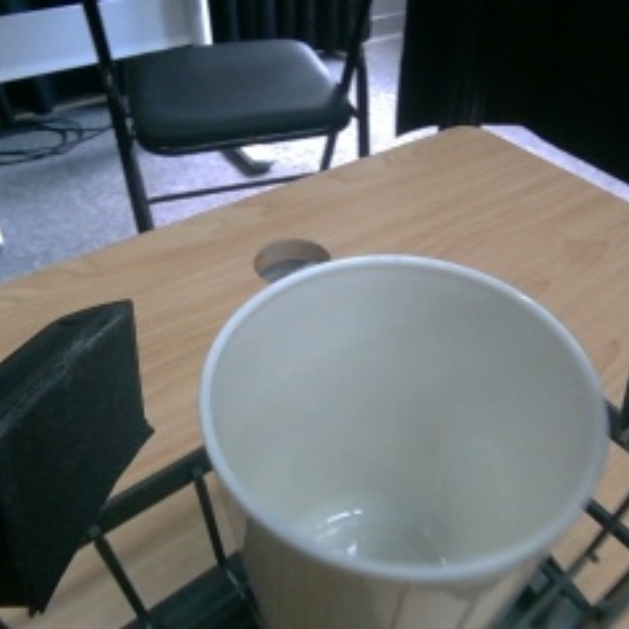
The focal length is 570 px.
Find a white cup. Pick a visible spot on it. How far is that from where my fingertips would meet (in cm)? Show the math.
Where the fingertips would meet: at (378, 352), depth ~ 11.4 cm
White cup: at (404, 423), depth ~ 15.2 cm
Ahead = object depth - fingertip depth = 15.2 - 11.4 = 3.8 cm
Right of the fingertips ~ 1.0 cm
Down from the fingertips ~ 2.1 cm
Distance = sqrt(ahead**2 + right**2 + down**2) = sqrt(3.8**2 + 1.0**2 + 2.1**2) = 4.5 cm
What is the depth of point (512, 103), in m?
1.370
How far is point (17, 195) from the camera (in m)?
1.557
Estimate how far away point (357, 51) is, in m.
0.958
